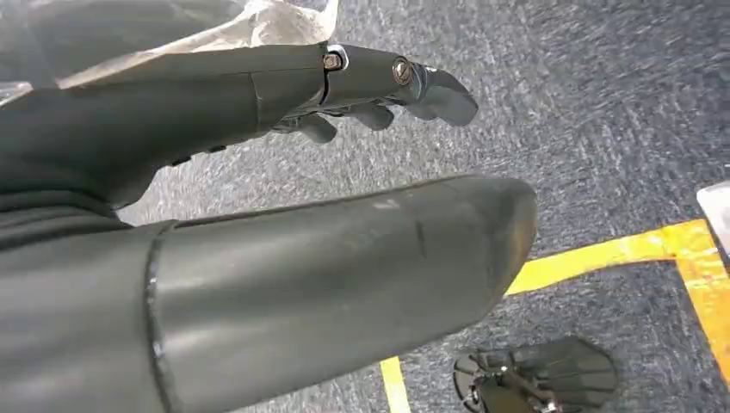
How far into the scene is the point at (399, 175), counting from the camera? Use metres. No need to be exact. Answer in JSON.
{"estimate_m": 0.57}
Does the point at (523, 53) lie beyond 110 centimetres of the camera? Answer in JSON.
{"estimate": false}
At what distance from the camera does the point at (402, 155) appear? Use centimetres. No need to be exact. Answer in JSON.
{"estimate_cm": 57}
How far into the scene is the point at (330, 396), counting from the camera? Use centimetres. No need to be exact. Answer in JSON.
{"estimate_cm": 65}
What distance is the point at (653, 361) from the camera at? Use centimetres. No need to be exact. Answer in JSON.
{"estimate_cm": 41}
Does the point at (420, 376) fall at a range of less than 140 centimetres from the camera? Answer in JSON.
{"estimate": true}
